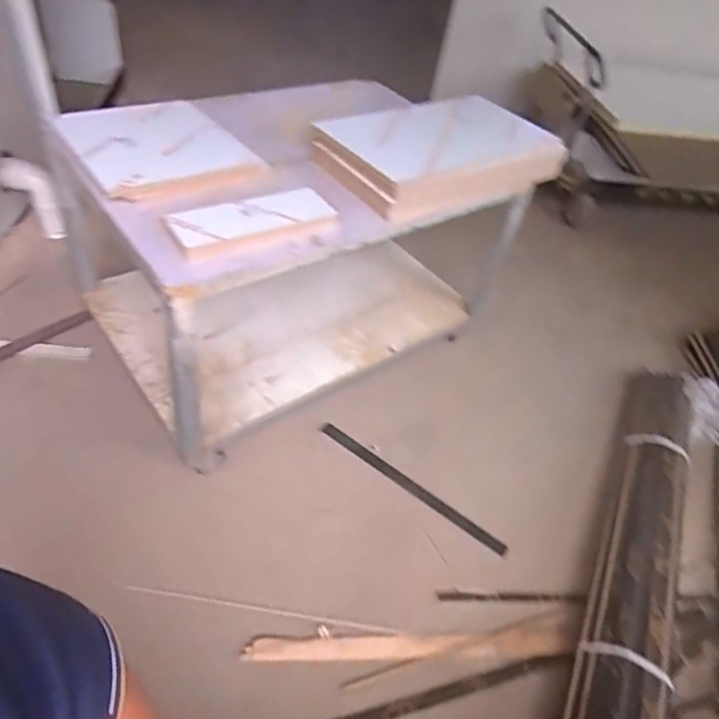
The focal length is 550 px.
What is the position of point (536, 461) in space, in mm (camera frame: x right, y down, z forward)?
(586, 339, 1816)

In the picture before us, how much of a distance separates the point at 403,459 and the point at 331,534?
0.33 meters

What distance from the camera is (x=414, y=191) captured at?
1384 mm

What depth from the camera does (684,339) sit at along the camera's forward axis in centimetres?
245.5

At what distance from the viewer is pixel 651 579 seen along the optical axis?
1345 millimetres

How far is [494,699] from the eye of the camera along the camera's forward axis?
131.8cm

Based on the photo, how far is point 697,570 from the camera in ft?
5.14

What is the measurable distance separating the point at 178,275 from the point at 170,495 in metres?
0.91

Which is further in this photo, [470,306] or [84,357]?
[470,306]

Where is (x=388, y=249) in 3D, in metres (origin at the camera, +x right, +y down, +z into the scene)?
(0.106, -0.398, 1.975)

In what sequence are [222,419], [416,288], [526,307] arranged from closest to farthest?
[222,419] < [416,288] < [526,307]

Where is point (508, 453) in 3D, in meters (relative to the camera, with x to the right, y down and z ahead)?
(0.496, 0.313, 1.816)

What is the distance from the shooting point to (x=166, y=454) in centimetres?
194.0

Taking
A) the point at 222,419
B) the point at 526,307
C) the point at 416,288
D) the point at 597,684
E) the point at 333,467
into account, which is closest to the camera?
the point at 597,684

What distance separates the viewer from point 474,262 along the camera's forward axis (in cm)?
201.7

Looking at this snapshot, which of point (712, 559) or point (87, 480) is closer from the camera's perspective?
point (712, 559)

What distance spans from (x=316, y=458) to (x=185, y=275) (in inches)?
32.28

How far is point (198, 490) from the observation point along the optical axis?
5.714 feet

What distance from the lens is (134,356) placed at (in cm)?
167.9

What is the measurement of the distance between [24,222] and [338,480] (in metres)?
1.71

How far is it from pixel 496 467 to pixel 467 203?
0.83 m

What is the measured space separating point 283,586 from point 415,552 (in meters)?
0.41

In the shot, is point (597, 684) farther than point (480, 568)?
No
